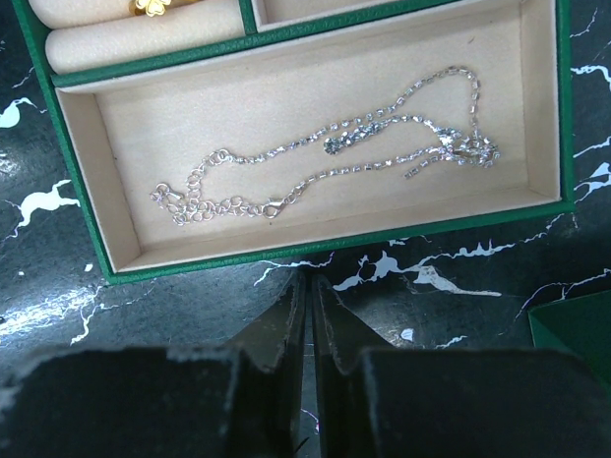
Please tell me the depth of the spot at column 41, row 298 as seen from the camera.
0.163 meters
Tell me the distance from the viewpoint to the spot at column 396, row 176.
0.138 meters
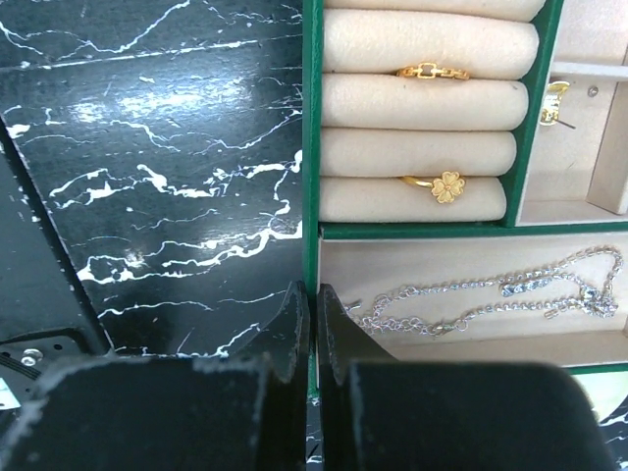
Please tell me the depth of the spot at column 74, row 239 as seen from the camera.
0.268 meters
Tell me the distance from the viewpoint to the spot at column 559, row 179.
0.146 meters
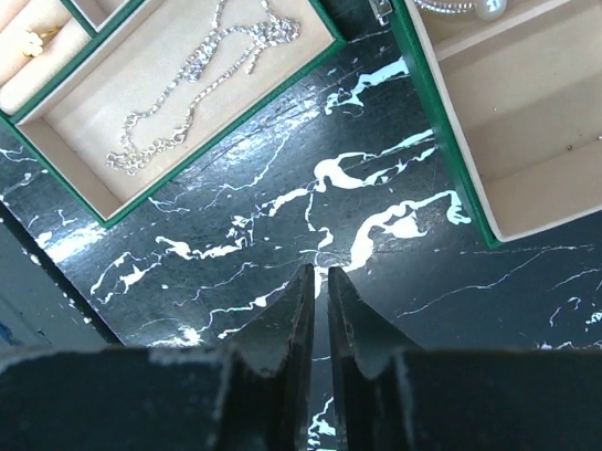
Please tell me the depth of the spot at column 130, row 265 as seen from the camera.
0.267 meters
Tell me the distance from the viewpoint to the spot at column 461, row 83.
0.195 meters
